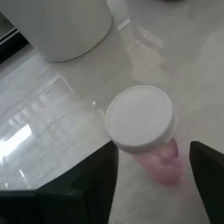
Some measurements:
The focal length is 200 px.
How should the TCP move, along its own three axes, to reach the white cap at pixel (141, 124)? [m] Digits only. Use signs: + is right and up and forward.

-0.008, 0.025, -0.026

